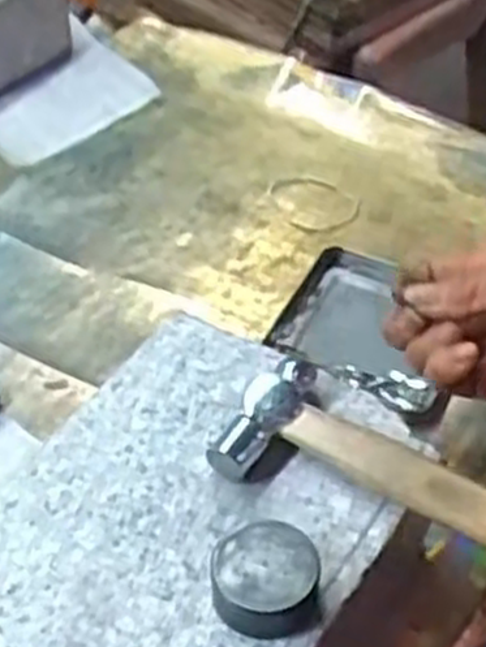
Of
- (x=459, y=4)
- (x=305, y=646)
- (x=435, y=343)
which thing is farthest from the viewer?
(x=459, y=4)

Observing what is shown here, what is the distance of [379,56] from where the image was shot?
3.937ft

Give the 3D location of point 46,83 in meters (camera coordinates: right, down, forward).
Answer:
(-0.143, -0.173, 0.740)

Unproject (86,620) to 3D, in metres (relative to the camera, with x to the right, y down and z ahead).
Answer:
(-0.057, 0.108, 0.354)

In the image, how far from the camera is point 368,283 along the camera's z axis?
0.592m

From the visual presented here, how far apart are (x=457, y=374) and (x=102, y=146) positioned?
1.165ft

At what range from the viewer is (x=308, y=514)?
1.268ft

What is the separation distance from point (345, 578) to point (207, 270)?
11.02 inches

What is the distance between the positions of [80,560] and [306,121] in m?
0.427

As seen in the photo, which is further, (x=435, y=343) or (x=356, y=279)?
(x=356, y=279)

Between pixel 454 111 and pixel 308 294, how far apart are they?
1.003m

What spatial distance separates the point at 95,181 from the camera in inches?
26.88

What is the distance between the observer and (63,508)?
39.1 cm

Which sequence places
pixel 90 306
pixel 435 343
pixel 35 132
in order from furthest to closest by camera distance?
pixel 35 132 > pixel 90 306 > pixel 435 343

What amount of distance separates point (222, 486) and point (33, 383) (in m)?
0.183

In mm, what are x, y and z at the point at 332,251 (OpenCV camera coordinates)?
(54, -42, 602)

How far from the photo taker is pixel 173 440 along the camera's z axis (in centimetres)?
41.4

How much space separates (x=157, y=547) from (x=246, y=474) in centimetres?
4.7

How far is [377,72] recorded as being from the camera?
1.222m

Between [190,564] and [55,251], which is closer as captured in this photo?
[190,564]

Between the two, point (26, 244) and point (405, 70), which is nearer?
point (26, 244)

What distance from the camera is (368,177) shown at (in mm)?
662

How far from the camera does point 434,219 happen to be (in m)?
0.631
